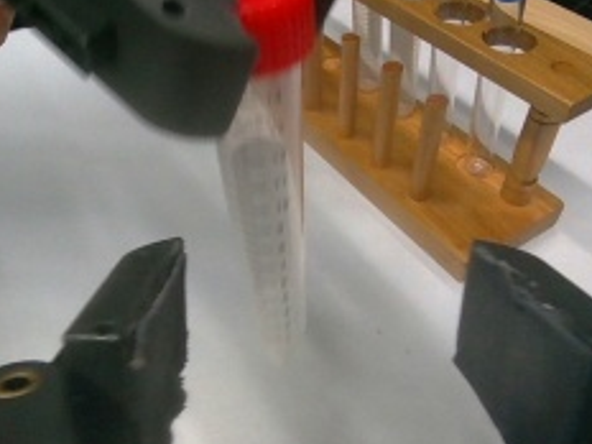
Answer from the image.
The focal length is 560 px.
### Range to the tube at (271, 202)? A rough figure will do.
Somewhere near 4 in.

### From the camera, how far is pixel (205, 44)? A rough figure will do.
It's roughly 3 in from the lens.

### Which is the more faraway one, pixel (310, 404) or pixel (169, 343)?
Farther: pixel (310, 404)

